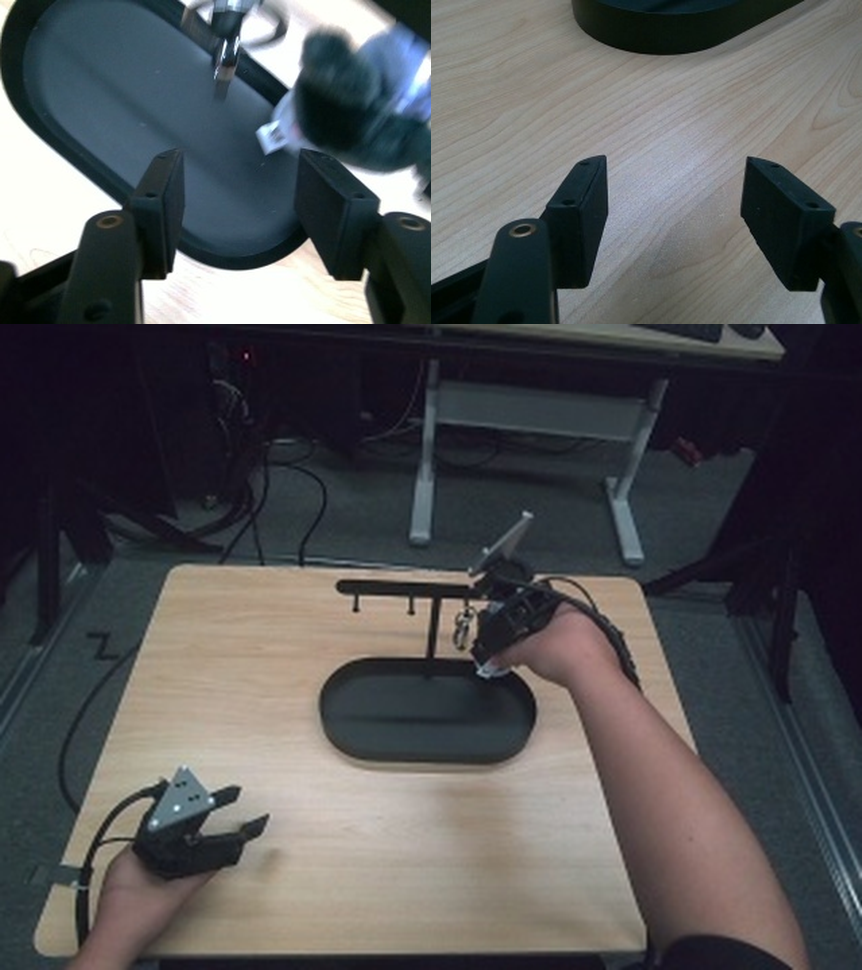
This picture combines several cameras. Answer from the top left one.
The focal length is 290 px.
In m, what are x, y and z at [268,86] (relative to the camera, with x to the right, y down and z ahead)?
(0.046, -0.066, 0.254)

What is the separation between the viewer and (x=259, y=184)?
253 mm

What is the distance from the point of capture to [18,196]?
0.257 m

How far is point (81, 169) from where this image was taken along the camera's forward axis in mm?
256

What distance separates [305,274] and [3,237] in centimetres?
26.7

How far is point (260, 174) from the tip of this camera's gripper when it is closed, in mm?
144

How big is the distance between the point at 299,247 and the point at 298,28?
192mm

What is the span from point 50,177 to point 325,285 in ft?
0.850

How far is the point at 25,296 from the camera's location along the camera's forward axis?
0.062 metres

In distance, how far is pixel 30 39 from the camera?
25.6 centimetres

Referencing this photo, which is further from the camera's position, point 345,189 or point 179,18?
point 179,18

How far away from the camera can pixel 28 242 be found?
256 mm

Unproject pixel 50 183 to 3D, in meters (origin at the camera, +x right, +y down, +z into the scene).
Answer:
(-0.146, 0.018, 0.257)

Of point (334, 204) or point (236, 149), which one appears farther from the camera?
point (236, 149)

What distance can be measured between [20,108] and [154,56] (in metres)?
0.127

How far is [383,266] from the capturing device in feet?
0.224

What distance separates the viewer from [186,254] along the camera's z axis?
0.830ft

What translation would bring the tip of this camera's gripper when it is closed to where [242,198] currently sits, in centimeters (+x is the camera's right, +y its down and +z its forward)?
(1.5, 2.4, 14.1)

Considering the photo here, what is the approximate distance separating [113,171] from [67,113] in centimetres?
6.5

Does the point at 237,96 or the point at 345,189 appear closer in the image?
the point at 345,189

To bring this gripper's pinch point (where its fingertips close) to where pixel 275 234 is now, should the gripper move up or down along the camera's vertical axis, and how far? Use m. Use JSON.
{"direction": "down", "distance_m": 0.054}

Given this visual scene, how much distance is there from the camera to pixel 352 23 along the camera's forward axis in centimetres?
25.7

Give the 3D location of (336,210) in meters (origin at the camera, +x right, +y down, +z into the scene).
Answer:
(0.032, 0.013, 0.077)

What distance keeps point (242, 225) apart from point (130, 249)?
0.199m

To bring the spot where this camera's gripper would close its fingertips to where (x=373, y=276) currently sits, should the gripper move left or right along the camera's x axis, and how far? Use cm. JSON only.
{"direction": "right", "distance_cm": 3.0}
